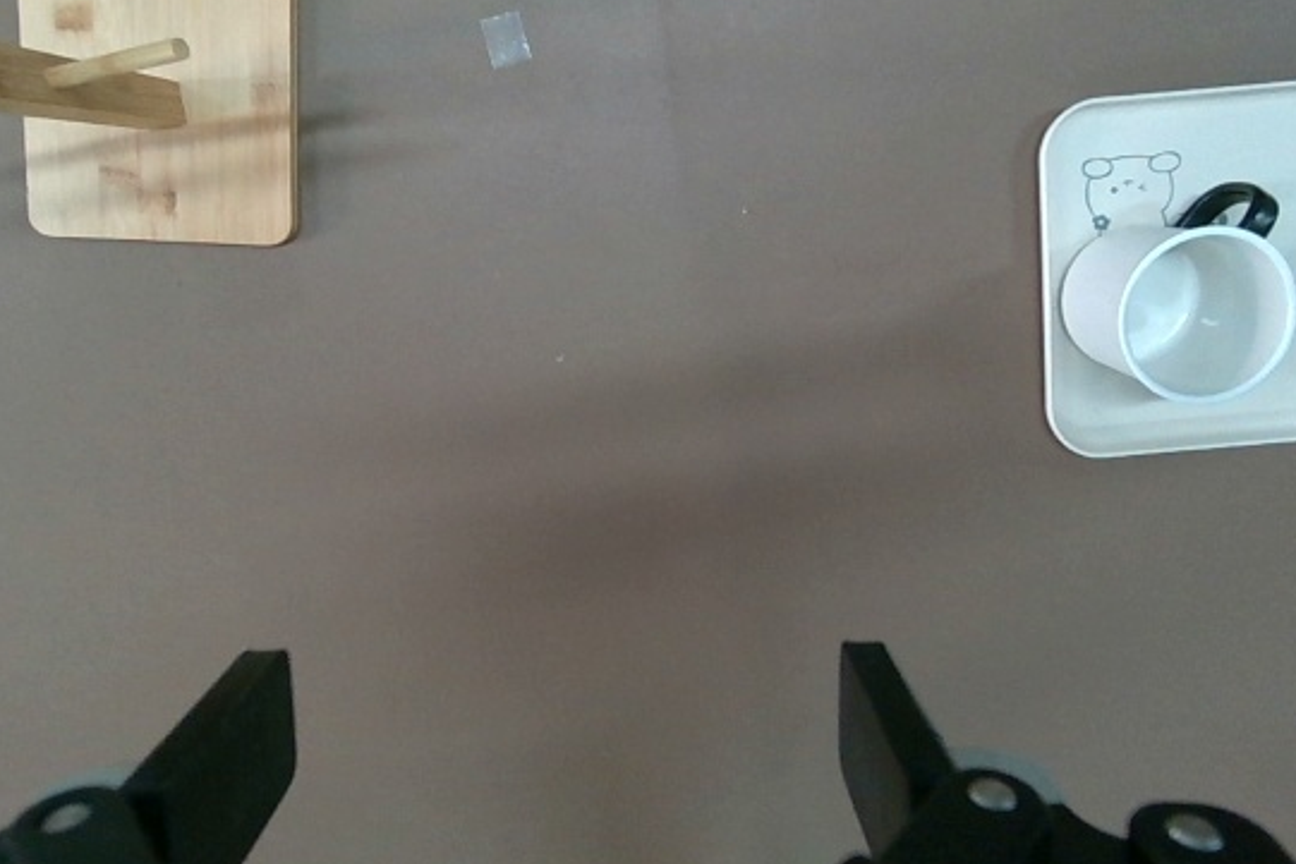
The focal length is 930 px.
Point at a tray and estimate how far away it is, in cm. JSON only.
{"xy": [1127, 161], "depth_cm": 55.6}
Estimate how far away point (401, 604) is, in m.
0.600
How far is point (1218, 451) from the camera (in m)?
0.582
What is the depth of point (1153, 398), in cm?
57.5
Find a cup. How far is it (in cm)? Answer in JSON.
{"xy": [1184, 307], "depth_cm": 56.9}
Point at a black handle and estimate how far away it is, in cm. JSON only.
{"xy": [1210, 204], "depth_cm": 54.7}
